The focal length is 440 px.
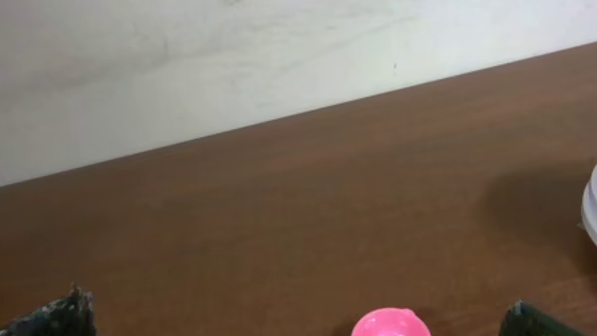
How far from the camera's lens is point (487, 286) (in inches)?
11.59

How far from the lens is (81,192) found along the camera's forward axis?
0.575 meters

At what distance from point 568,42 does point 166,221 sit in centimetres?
57.6

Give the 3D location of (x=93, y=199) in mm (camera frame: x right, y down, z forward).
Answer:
(-258, 40, 551)

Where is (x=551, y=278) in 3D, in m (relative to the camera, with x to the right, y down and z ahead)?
(0.169, 0.074, 0.287)

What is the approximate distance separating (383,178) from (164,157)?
1.043 feet

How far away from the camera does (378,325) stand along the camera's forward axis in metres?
0.267

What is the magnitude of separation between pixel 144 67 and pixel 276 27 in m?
0.185

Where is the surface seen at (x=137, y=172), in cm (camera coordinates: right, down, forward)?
(-21.5, 0.6, 58.6)

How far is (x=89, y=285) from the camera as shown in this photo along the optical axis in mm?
402

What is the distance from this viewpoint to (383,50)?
589 millimetres

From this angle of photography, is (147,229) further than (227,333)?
Yes

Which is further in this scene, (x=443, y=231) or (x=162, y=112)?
(x=162, y=112)

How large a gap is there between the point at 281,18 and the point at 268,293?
0.368 m

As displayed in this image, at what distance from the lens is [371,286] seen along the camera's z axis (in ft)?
1.052

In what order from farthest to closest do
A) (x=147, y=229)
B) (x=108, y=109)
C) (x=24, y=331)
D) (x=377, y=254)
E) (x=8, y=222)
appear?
(x=108, y=109), (x=8, y=222), (x=147, y=229), (x=377, y=254), (x=24, y=331)

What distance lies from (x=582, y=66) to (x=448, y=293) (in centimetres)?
41.3

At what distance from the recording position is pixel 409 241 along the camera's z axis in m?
0.351

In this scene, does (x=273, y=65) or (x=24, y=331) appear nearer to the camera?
(x=24, y=331)

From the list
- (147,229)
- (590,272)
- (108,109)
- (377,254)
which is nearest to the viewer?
(590,272)

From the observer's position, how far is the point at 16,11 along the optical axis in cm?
54.5

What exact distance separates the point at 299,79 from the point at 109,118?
273 millimetres

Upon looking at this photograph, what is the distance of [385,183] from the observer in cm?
42.8
